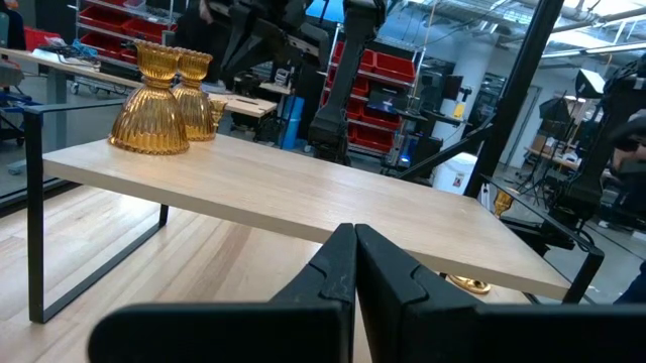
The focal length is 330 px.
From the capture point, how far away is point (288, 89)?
167.22 inches

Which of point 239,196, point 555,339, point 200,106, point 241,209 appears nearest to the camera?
point 555,339

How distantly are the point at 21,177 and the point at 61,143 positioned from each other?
0.373 metres

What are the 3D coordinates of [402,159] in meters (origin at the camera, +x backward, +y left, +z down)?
(-4.163, -0.974, -0.316)

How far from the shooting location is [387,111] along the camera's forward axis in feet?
13.697

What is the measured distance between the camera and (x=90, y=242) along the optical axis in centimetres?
38.1

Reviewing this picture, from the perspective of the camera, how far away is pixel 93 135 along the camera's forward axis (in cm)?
300.5

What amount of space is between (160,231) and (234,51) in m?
0.254

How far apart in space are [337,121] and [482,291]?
424 millimetres

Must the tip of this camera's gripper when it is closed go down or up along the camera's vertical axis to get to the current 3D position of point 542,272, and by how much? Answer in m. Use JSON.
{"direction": "down", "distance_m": 0.049}

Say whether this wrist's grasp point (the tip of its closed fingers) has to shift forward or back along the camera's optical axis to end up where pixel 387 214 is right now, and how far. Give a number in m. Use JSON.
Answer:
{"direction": "forward", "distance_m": 0.180}

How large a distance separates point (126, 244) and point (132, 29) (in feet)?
14.884

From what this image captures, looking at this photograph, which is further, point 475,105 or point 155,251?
point 475,105

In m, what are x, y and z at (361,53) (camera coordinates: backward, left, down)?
(-0.693, -0.077, -0.278)

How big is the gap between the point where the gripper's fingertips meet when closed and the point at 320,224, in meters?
0.129

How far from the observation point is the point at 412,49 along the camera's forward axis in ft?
12.713

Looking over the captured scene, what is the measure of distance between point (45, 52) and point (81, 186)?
229.5 centimetres

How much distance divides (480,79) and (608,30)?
1.434 meters

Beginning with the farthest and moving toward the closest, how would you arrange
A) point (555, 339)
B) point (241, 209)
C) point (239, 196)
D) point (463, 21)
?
point (463, 21)
point (239, 196)
point (241, 209)
point (555, 339)

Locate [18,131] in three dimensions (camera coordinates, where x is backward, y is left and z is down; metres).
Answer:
(-2.701, 2.564, -0.443)

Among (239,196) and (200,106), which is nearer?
(239,196)

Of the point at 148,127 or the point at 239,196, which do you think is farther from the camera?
the point at 148,127

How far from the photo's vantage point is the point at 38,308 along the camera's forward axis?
0.267m

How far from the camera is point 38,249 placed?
0.250 meters

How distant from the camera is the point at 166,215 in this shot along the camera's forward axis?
1.544 feet

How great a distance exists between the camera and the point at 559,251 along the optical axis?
0.821 meters

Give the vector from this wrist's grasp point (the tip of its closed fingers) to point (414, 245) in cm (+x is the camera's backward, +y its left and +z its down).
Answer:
(-13.1, -5.5, 2.6)
